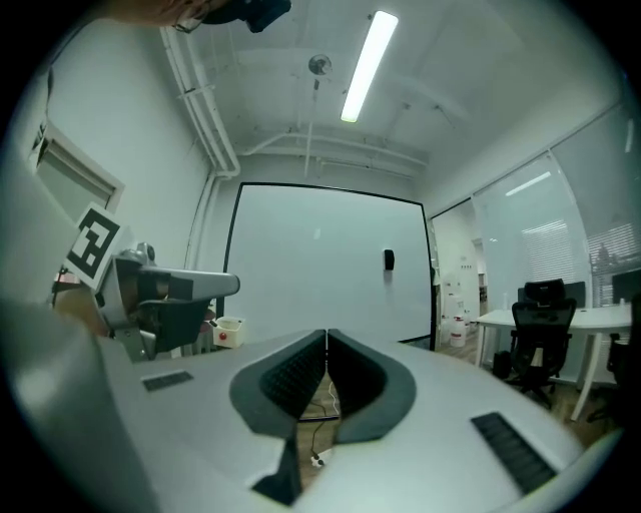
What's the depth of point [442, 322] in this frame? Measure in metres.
Approx. 2.073 metres.
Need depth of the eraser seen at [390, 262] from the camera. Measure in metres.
Approx. 0.756 metres.
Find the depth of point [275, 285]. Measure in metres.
Approx. 0.667 metres.
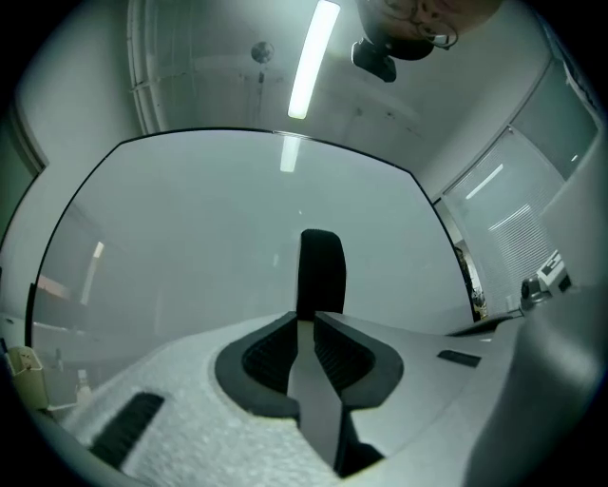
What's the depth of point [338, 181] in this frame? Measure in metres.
Approx. 0.292 metres.
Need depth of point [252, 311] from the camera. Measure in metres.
Approx. 0.144 metres.
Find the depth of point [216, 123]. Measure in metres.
Approx. 1.427 metres.
